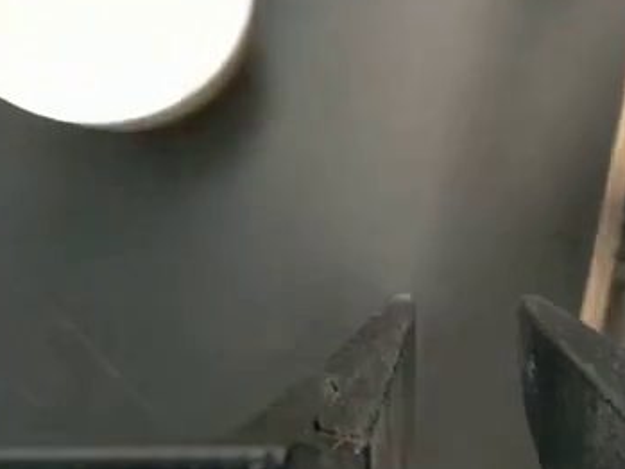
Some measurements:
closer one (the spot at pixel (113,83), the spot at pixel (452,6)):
The spot at pixel (113,83)
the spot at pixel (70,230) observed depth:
0.37 meters
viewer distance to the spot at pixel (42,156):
0.37 meters
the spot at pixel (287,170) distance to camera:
0.37 meters
